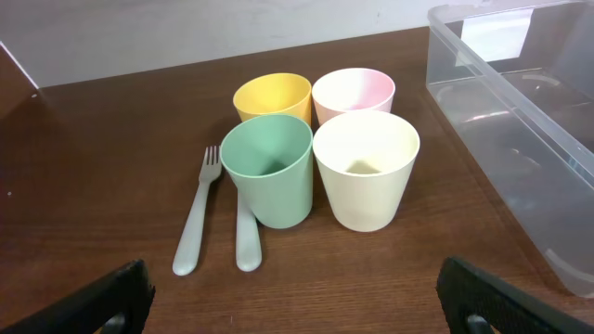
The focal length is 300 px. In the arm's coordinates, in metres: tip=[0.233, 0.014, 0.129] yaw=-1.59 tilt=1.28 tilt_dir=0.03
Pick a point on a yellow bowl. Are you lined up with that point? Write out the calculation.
Yellow bowl: pixel (277, 93)
Where the gripper would land if lowered vertically: below the picture
Offset right in the picture ≈ -0.036 m
Offset up in the picture ≈ 0.250 m
Picture right, in the arm's axes = (cos(yaw), sin(yaw)) = (cos(-1.59), sin(-1.59)) = (-0.019, -1.000)
Picture up, in the arm's axes = (-sin(yaw), cos(yaw)) = (1.000, -0.019)
Move = offset right × picture right + offset up × picture up = -0.036 × (-0.019, -1.000) + 0.250 × (1.000, -0.019) = (0.251, 0.031) m
New position = tip + move = (0.233, 0.014) + (0.251, 0.031) = (0.484, 0.045) m
Length of the move = √(0.251² + 0.031²) = 0.253 m
Lined up (within 0.02 m)? 0.253 ≥ 0.02, so no
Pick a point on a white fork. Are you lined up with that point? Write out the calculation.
White fork: pixel (188, 247)
Where the gripper would land if lowered vertically: below the picture
Offset right in the picture ≈ -0.119 m
Offset up in the picture ≈ 0.102 m
Picture right, in the arm's axes = (cos(yaw), sin(yaw)) = (cos(-1.59), sin(-1.59)) = (-0.019, -1.000)
Picture up, in the arm's axes = (-sin(yaw), cos(yaw)) = (1.000, -0.019)
Move = offset right × picture right + offset up × picture up = -0.119 × (-0.019, -1.000) + 0.102 × (1.000, -0.019) = (0.104, 0.117) m
New position = tip + move = (0.233, 0.014) + (0.104, 0.117) = (0.337, 0.131) m
Length of the move = √(0.104² + 0.117²) = 0.157 m
Lined up (within 0.02 m)? 0.157 ≥ 0.02, so no
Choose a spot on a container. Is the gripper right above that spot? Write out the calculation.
Container: pixel (510, 63)
Where the gripper would land if lowered vertically: below the picture
Offset right in the picture ≈ 0.266 m
Offset up in the picture ≈ 0.339 m
Picture right, in the arm's axes = (cos(yaw), sin(yaw)) = (cos(-1.59), sin(-1.59)) = (-0.019, -1.000)
Picture up, in the arm's axes = (-sin(yaw), cos(yaw)) = (1.000, -0.019)
Move = offset right × picture right + offset up × picture up = 0.266 × (-0.019, -1.000) + 0.339 × (1.000, -0.019) = (0.334, -0.272) m
New position = tip + move = (0.233, 0.014) + (0.334, -0.272) = (0.567, -0.258) m
Length of the move = √(0.334² + (-0.272)²) = 0.431 m
Lined up (within 0.02 m)? 0.431 ≥ 0.02, so no
